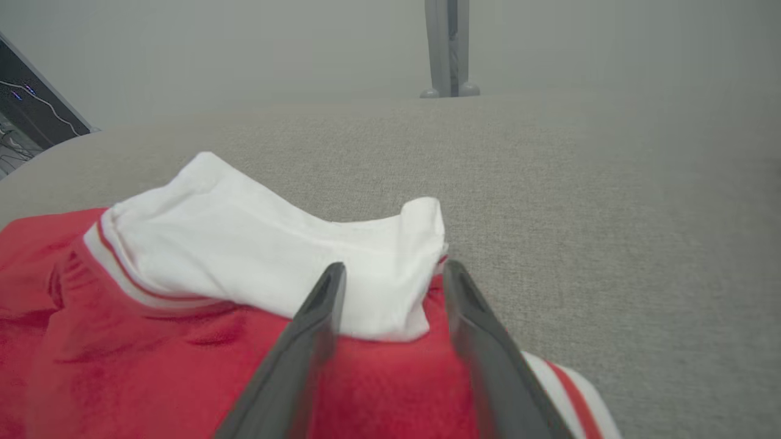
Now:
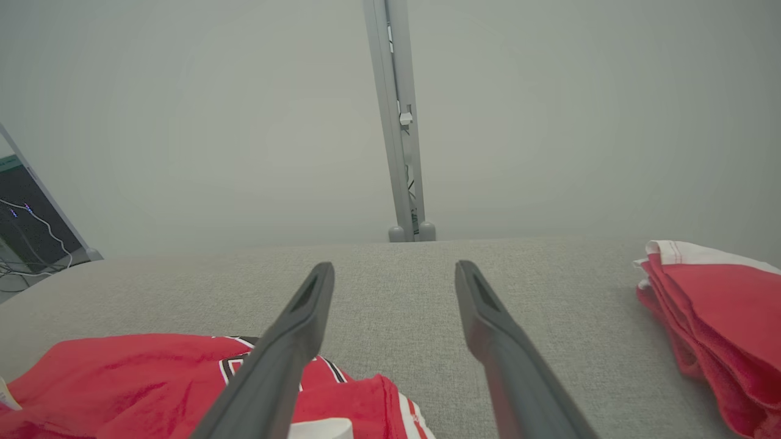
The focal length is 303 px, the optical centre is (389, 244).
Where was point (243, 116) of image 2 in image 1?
out of view
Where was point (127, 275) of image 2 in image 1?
[109, 145]
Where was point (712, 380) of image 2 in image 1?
out of view
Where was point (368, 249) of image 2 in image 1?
[393, 104]
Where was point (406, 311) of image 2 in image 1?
[448, 181]
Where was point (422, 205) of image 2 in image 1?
[466, 58]
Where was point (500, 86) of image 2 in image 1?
out of view
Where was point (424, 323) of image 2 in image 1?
[475, 198]
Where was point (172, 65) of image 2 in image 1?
out of view
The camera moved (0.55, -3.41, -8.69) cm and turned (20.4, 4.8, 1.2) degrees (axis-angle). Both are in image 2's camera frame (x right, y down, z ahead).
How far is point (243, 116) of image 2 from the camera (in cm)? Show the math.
Same point in image 1: out of view, so can't triangulate
Estimated depth ≈ 63.9 cm
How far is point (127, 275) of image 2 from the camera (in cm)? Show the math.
Same point in image 1: (109, 145)
Lens distortion: too large to triangulate
Estimated depth ≈ 46.1 cm
